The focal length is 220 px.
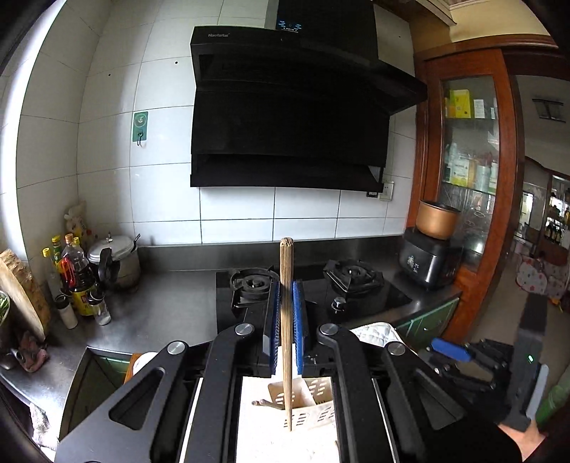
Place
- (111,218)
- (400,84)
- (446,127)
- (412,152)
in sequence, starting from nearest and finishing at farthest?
1. (400,84)
2. (111,218)
3. (446,127)
4. (412,152)

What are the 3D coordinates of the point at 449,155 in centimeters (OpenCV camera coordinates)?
(91.0, -42.2, 93.6)

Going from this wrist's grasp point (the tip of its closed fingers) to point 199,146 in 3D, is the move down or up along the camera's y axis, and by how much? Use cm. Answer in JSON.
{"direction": "up", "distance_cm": 34.4}

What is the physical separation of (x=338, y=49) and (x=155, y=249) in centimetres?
104.2

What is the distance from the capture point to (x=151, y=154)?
2.459 ft

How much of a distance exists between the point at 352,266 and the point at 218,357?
94.7 centimetres

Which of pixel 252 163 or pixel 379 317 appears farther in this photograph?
pixel 252 163

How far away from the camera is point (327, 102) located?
2.602 feet

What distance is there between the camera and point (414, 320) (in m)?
0.705

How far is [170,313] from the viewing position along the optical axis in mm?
624

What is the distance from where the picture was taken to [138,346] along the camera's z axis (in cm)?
45.4

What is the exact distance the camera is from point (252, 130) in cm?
75.6

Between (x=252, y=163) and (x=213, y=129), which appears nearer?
(x=213, y=129)

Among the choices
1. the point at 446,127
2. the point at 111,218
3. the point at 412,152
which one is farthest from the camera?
the point at 412,152

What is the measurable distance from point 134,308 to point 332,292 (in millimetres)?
760

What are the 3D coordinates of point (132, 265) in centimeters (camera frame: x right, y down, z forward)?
(-61.6, 13.7, 71.0)

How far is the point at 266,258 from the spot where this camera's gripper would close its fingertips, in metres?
0.894

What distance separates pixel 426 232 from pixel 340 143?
1.814ft

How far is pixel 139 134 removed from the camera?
70.2 centimetres

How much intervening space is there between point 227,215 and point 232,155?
0.874 feet

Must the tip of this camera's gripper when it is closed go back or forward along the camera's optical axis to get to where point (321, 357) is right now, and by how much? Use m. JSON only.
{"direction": "back", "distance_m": 0.062}

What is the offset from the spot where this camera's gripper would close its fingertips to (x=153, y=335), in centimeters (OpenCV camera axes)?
(-40.0, 27.8, 38.3)

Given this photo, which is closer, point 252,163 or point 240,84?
point 240,84

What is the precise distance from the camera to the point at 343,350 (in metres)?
0.066

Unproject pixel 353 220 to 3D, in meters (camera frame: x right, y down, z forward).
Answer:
(0.349, -0.051, 1.118)

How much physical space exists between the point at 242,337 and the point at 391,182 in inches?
48.66

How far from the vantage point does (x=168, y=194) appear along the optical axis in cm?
82.4
